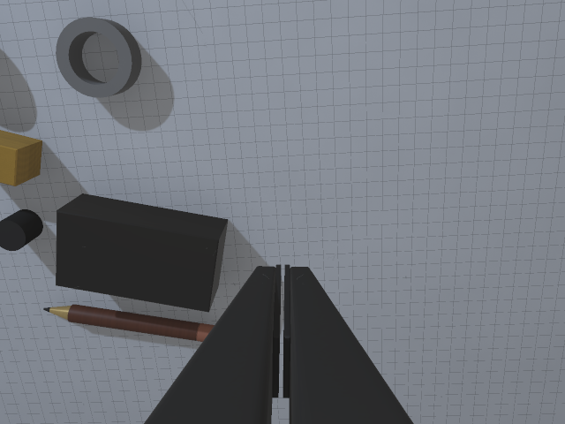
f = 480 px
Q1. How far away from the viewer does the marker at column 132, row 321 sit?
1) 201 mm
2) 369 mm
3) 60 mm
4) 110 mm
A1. 2

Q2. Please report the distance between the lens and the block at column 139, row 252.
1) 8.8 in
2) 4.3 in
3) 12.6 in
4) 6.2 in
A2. 3

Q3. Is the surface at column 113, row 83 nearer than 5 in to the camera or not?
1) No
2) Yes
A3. 1

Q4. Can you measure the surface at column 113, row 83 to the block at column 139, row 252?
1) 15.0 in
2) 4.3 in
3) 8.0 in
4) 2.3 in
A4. 2

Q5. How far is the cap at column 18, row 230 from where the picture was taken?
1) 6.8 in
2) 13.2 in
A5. 2

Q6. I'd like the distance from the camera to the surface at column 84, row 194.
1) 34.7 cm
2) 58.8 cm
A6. 1

